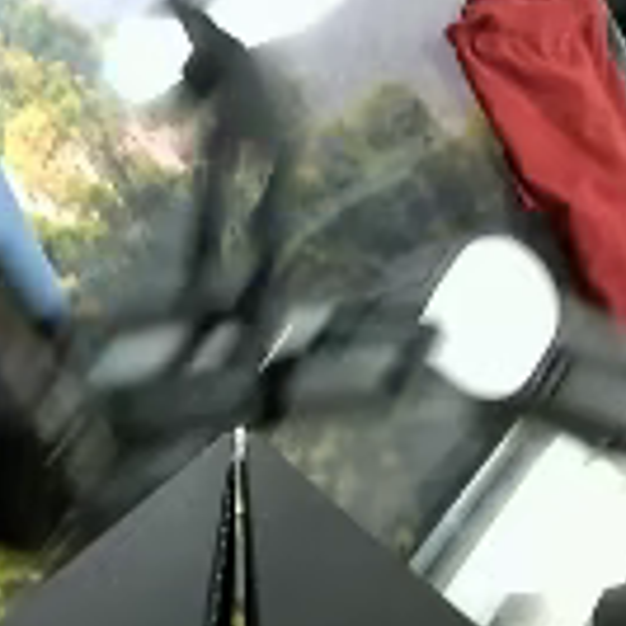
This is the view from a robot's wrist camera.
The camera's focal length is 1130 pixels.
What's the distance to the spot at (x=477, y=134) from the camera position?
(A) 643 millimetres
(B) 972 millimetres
B
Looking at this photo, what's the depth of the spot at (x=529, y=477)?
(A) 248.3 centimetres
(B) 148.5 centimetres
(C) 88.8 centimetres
C
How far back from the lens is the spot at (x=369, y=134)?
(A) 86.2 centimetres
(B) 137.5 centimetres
A
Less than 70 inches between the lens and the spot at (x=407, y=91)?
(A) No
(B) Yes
B
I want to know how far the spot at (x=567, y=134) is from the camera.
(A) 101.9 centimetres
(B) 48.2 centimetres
A
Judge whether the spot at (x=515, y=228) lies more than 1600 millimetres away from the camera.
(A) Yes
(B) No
B
